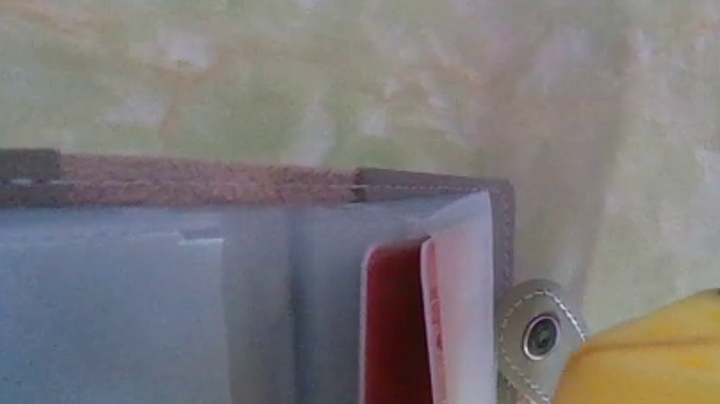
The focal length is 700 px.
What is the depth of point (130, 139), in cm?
9.8
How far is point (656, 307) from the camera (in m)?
0.204
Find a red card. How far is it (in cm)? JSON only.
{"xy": [394, 385], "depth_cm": 11.2}
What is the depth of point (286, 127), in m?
0.115
